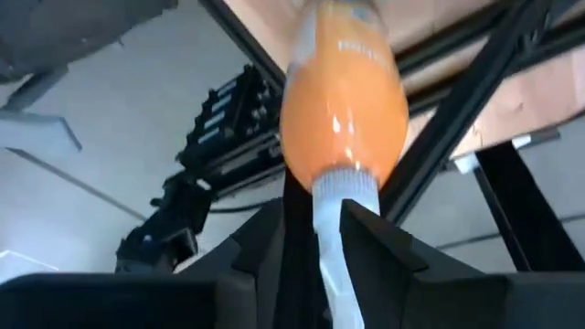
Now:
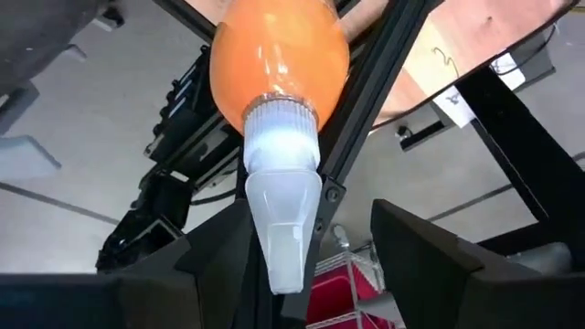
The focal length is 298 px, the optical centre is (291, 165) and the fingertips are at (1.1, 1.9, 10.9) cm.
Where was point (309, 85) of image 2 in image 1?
[373, 156]
